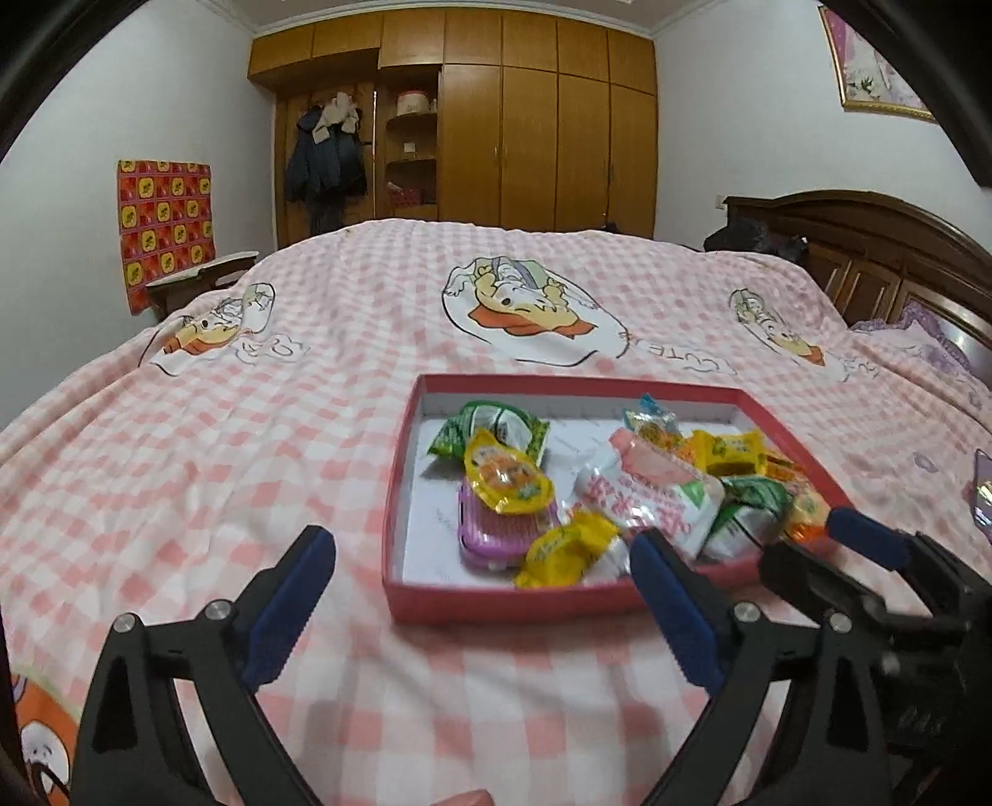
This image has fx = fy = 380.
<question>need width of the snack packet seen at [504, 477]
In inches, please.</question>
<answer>Approximately 1.8 in</answer>
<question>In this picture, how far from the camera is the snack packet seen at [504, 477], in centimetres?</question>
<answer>Approximately 16.9 cm</answer>
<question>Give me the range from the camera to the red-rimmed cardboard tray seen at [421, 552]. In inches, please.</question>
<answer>Approximately 6.9 in</answer>
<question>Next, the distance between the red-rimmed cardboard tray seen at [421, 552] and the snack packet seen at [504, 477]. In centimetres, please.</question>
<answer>Approximately 5.5 cm</answer>
